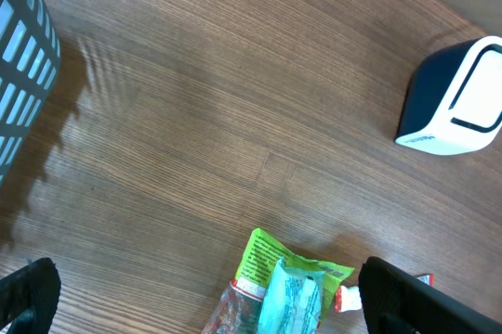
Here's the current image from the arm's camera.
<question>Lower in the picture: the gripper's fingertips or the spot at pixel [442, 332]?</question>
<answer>the spot at pixel [442, 332]</answer>
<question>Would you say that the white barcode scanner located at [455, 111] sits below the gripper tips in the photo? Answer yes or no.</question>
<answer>no</answer>
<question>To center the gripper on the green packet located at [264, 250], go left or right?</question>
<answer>right</answer>
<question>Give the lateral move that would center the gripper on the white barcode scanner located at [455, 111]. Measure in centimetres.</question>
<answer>right by 26.3 centimetres</answer>
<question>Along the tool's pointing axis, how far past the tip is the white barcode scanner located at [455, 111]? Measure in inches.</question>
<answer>9.7 inches</answer>
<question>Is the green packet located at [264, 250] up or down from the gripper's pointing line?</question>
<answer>down</answer>
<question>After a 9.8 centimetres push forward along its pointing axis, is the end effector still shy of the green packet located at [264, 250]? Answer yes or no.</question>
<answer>yes</answer>
